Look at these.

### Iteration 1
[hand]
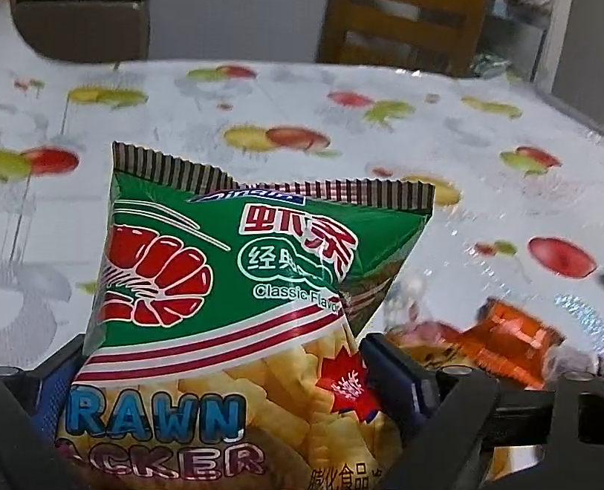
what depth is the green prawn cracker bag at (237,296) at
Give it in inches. The estimated depth of the green prawn cracker bag at (237,296) from the camera is 4.6 inches.
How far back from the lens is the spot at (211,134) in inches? The distance from the camera to the spot at (211,134) comes out to 20.0 inches.

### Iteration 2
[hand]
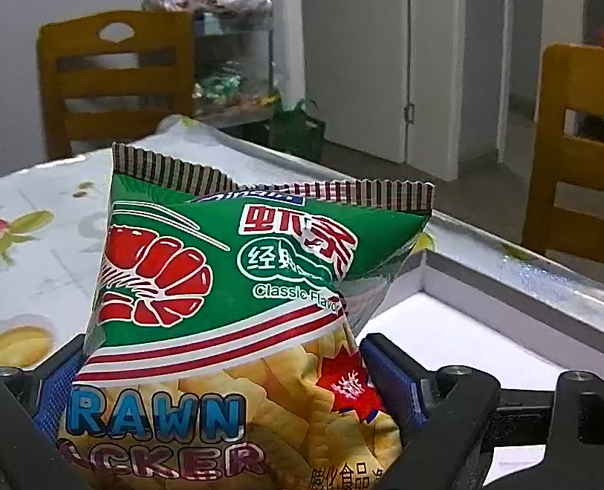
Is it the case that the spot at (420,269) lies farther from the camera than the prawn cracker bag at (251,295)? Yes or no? Yes.
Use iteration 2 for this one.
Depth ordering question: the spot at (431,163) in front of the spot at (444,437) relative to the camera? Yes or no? No.
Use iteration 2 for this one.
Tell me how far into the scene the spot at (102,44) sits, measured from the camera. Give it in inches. The distance between the lens and the spot at (102,44) is 51.7 inches.
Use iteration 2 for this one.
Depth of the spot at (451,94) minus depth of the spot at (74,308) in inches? Behind the spot at (74,308), at a greater camera distance, sits the spot at (451,94), by 79.0 inches.
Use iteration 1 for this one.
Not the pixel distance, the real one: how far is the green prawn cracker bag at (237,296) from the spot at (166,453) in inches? From the green prawn cracker bag at (237,296) to the spot at (166,453) it is 1.4 inches.
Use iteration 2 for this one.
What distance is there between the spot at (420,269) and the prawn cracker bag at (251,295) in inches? The estimated distance from the prawn cracker bag at (251,295) to the spot at (420,269) is 12.7 inches.
